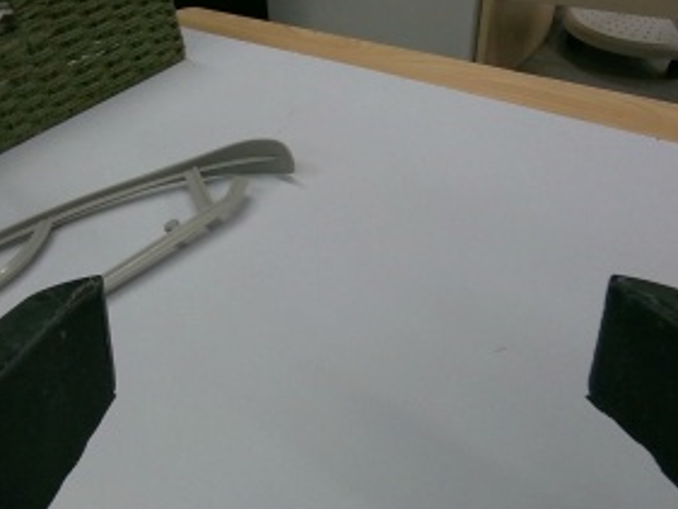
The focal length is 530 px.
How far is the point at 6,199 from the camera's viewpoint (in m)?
0.367

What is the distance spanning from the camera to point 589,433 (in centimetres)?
21.9

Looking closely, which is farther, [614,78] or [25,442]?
[614,78]

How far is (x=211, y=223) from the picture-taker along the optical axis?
1.082 feet

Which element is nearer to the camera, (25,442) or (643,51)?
(25,442)

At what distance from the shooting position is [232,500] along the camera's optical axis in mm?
204

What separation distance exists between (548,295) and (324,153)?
18.7 centimetres

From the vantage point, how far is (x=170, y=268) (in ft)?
0.998

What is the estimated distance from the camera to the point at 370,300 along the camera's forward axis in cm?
27.9

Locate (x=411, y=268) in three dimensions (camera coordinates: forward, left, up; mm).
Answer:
(294, -39, -8)

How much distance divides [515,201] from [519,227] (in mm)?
26

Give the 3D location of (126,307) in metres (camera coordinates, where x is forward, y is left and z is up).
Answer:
(0.283, 0.118, -0.029)

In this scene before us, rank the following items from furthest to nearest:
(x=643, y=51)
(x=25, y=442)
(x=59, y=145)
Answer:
(x=643, y=51) → (x=59, y=145) → (x=25, y=442)

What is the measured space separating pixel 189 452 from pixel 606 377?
180 millimetres

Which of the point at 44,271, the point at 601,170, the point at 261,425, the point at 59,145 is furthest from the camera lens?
the point at 59,145

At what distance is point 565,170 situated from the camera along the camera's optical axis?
0.351 m

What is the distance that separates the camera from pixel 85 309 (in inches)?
3.07

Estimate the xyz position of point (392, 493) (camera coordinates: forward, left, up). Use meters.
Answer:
(0.204, -0.020, -0.093)

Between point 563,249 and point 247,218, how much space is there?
18.7 centimetres

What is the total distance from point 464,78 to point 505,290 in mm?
275

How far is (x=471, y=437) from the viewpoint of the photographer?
22.0 cm

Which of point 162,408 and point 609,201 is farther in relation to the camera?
point 609,201

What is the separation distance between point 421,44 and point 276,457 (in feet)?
5.035
